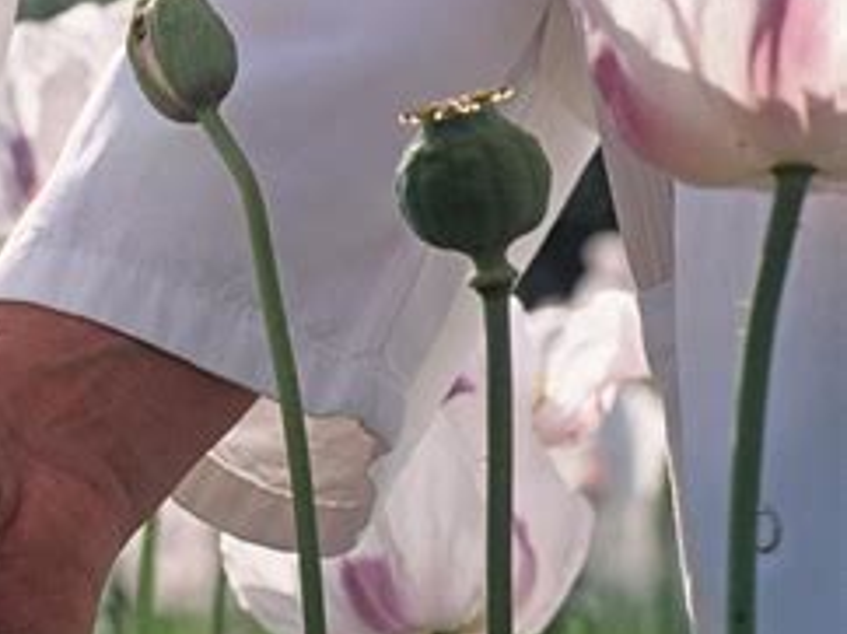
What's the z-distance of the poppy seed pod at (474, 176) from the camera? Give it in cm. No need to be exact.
141 cm
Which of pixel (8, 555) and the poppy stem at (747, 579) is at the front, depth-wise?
the poppy stem at (747, 579)
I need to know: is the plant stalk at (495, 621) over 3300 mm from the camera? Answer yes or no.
no
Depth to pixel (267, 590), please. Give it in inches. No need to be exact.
84 in
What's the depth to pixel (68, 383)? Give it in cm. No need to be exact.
176 cm
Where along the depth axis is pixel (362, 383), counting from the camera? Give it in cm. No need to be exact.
184 cm
